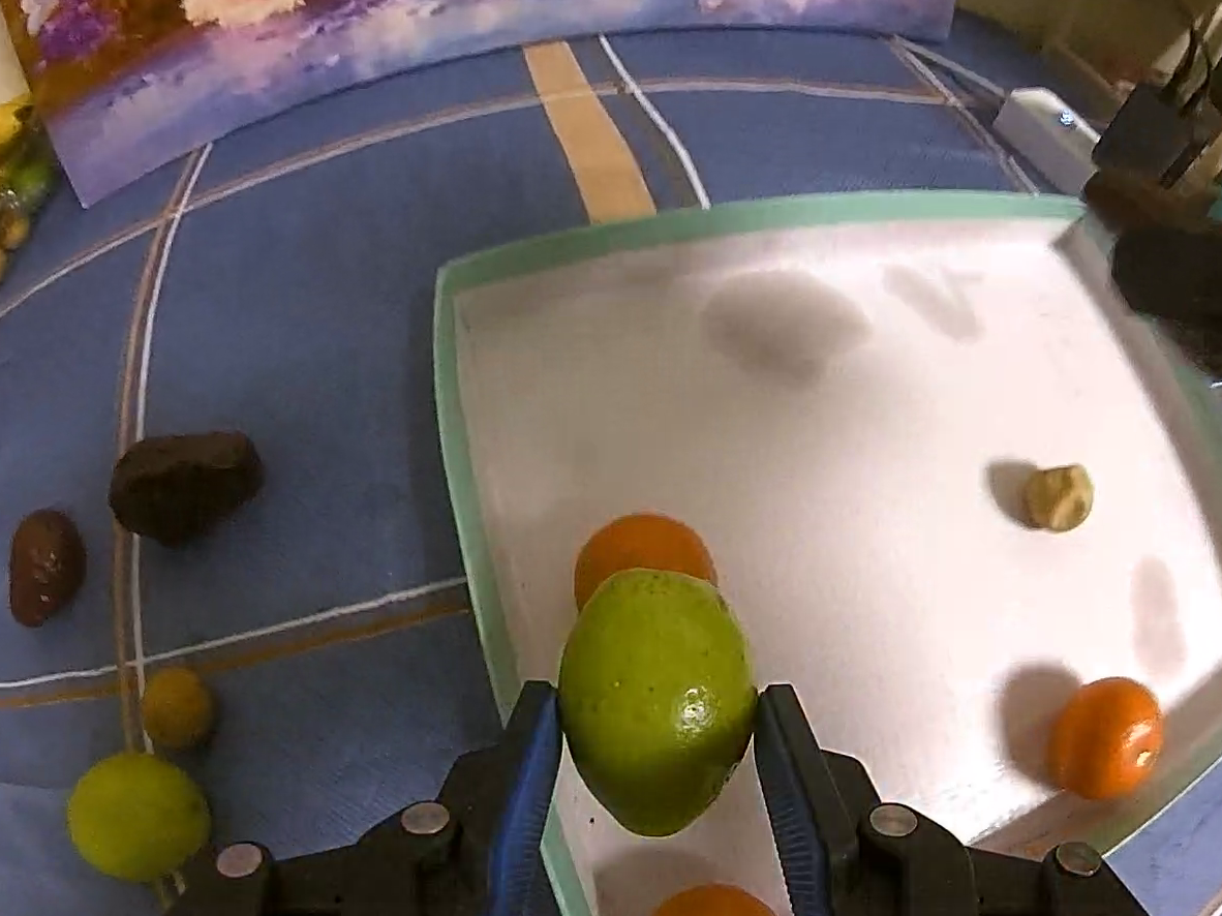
Between the small tan round fruit at x=177, y=706 and the smooth green oval fruit at x=653, y=664, which one has the shorter length in reality?
[A] the smooth green oval fruit [B] the small tan round fruit
=> [B]
Camera-relative depth: does the blue cloth at x=252, y=286 move closer or farther to get to the small tan round fruit at x=177, y=706?
[A] closer [B] farther
=> [A]
Judging by the image, which way, down or up, should the small tan round fruit at x=177, y=706 go to reach the blue cloth at x=252, y=286?
[A] up [B] down
=> [A]
Moving the smooth green oval fruit at x=653, y=664 so it sits at the blue cloth at x=252, y=286: farther from the camera, or closer to the camera?
[A] closer [B] farther
=> [B]
In the picture, would the smooth green oval fruit at x=653, y=664 be moved right or left to get to the blue cloth at x=252, y=286?
[A] left [B] right
=> [A]
left or right: which way does the smooth green oval fruit at x=653, y=664 go to reach the small tan round fruit at x=177, y=706?
[A] right [B] left
=> [B]
Regarding the picture, is the smooth green oval fruit at x=653, y=664 down or up from the blue cloth at x=252, y=286?
[A] up [B] down
=> [B]
